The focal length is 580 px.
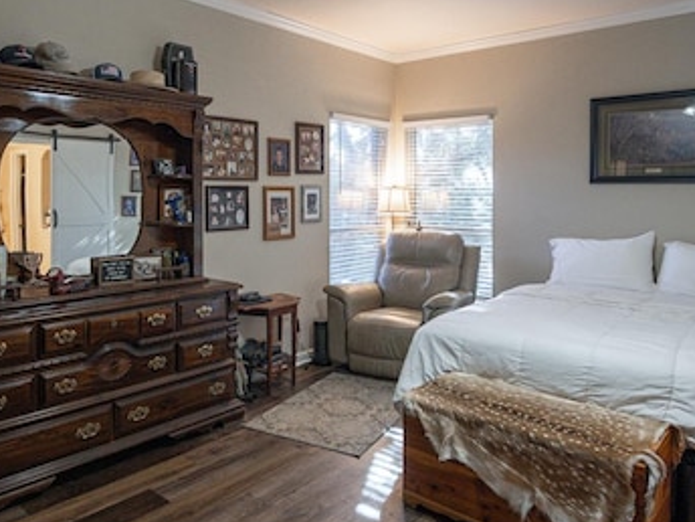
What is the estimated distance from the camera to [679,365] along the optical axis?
249 cm

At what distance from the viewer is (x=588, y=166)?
4692mm

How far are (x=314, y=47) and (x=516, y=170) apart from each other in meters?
2.01

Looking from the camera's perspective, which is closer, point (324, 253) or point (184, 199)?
point (184, 199)

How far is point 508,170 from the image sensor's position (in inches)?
199

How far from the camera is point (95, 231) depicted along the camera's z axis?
3213mm

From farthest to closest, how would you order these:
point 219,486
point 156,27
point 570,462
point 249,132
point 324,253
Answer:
1. point 324,253
2. point 249,132
3. point 156,27
4. point 219,486
5. point 570,462

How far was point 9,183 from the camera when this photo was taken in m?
2.83

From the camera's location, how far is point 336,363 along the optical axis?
4818mm

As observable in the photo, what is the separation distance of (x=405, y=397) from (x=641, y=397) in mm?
963

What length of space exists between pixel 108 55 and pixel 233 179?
3.99 feet

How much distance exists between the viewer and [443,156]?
5469 mm

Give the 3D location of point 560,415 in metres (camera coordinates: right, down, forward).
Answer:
(0.83, 0.59, 2.43)

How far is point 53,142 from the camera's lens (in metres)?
2.97

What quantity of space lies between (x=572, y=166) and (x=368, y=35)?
200 cm

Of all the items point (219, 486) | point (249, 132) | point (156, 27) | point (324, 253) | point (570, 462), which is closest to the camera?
point (570, 462)

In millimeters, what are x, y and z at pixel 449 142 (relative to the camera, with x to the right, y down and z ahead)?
(936, -1120, 5420)

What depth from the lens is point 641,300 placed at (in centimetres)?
373

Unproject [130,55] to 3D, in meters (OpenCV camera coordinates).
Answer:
(-1.35, -1.27, 3.41)

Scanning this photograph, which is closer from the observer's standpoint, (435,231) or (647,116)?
(647,116)

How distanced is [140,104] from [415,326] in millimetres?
2473

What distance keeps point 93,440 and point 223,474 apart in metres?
0.67
